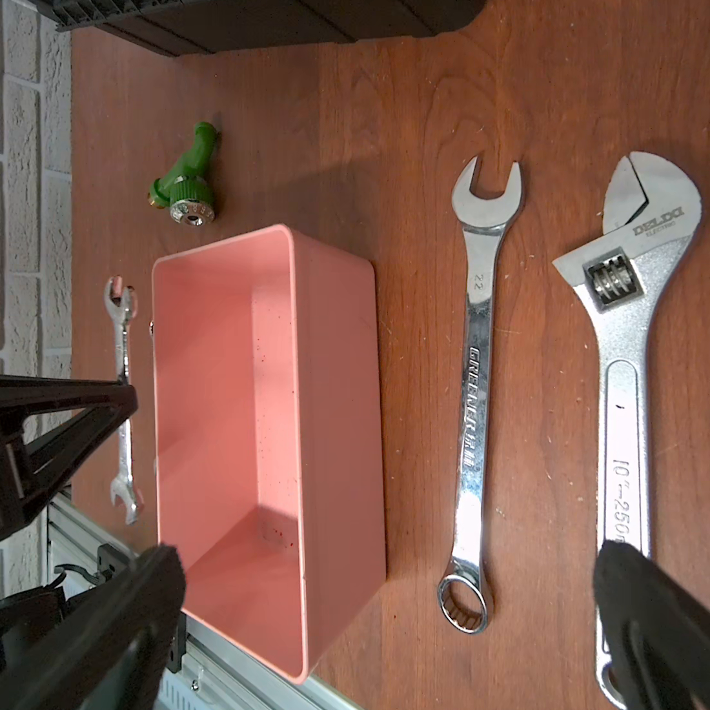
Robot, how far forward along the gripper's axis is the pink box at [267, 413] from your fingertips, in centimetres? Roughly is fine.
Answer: 24
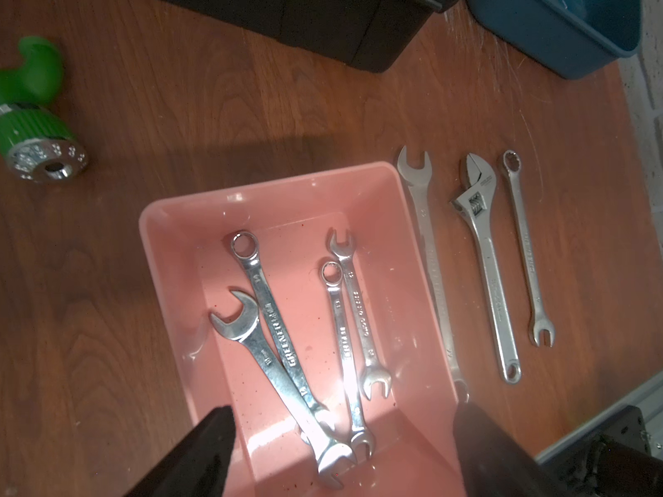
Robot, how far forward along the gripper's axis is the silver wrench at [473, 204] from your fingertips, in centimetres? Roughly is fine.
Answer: 24
